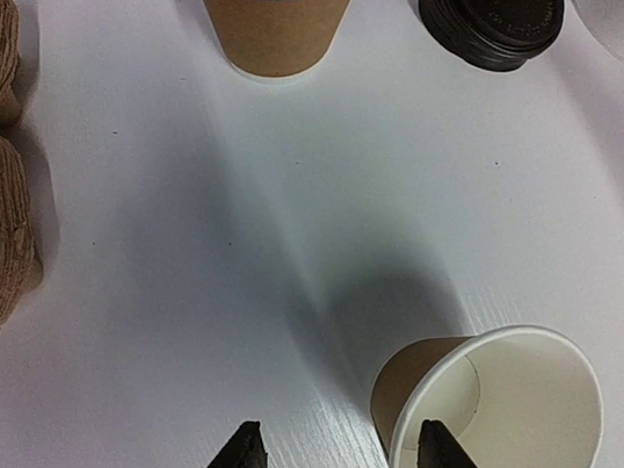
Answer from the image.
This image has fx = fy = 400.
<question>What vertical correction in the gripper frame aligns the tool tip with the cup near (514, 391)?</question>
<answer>0.054 m down.</answer>
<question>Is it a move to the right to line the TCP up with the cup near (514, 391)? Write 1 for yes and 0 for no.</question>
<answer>1</answer>
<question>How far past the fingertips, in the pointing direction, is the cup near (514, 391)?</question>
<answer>Approximately 0.061 m.</answer>
